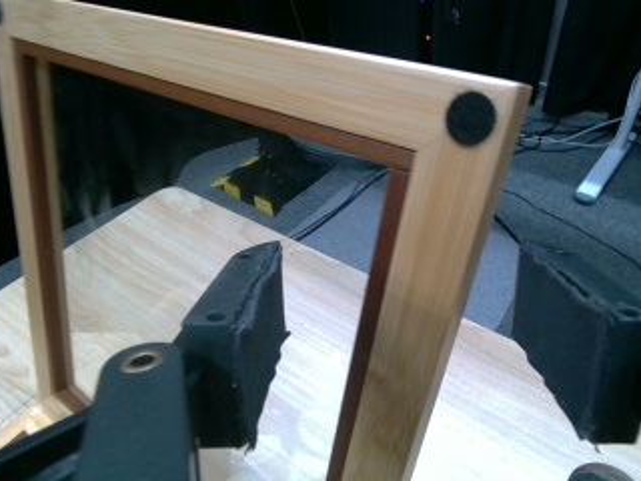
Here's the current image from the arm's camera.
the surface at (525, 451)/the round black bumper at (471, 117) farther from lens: The surface at (525, 451).
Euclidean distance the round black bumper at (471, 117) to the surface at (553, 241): 53.6 inches.
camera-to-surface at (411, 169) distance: 3.9 inches.
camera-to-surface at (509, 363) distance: 13.1 inches.
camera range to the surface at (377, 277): 4.3 inches.
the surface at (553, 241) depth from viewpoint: 49.9 inches.
